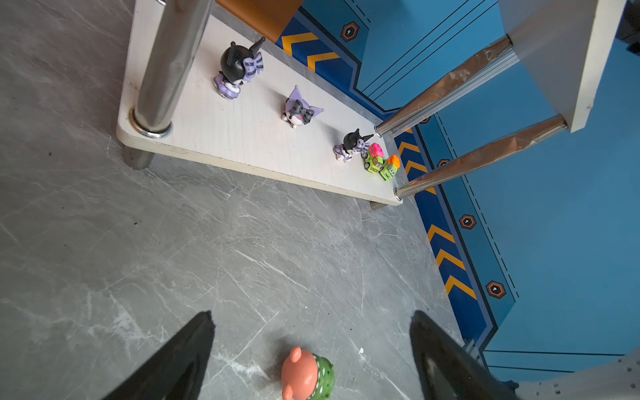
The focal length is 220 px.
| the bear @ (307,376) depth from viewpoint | 237 millimeters. |
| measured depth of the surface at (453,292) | 735 millimeters. |
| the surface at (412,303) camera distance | 515 millimeters. |
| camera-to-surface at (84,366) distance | 162 millimeters. |
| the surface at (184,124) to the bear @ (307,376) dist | 268 millimeters. |
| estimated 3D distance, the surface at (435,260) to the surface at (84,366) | 774 millimeters. |
